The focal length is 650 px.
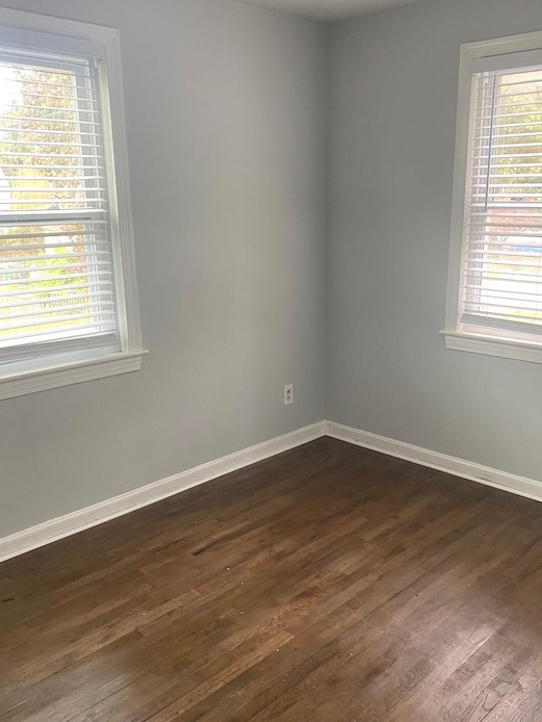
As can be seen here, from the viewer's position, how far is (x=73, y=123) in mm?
2919

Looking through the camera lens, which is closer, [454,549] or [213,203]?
[454,549]

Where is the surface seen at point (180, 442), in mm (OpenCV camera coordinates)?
(-496, 449, 3571)

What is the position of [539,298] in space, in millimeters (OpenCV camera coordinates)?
(1363, -319, 3256)

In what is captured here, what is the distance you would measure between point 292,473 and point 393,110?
2.15 meters

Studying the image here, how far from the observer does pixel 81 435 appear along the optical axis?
315 cm

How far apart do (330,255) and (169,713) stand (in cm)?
286

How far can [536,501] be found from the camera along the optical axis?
3.35 metres

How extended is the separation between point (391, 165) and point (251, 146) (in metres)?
0.81

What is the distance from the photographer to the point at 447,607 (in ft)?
8.25

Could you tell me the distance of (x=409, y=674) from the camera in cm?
215

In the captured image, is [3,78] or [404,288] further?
[404,288]

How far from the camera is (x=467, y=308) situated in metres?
3.56

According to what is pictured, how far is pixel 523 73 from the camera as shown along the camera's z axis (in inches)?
123

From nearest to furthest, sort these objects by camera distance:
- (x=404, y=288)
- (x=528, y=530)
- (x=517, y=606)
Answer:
(x=517, y=606) → (x=528, y=530) → (x=404, y=288)

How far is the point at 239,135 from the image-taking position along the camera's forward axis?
354cm

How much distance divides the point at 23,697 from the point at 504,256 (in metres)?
2.88

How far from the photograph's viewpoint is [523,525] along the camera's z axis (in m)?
3.10

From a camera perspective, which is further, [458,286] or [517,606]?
[458,286]

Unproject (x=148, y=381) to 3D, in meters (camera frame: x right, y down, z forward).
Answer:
(-0.63, 0.11, 3.37)

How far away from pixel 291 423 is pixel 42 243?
1.96 m

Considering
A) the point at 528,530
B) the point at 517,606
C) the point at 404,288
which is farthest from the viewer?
the point at 404,288

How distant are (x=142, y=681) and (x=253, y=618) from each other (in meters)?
0.49
